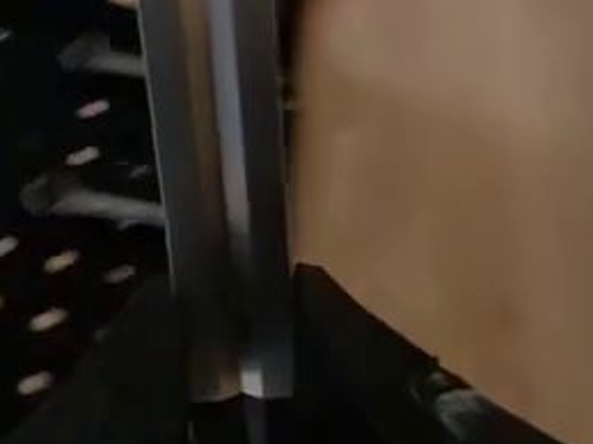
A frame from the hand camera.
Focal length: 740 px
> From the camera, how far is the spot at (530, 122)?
26.2 cm.
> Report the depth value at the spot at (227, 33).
7.7 cm.
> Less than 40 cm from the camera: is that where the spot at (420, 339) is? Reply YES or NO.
YES.
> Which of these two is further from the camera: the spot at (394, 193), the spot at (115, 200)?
The spot at (115, 200).
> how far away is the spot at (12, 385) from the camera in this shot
34.6 cm.
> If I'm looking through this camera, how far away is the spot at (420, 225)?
30.9 cm.
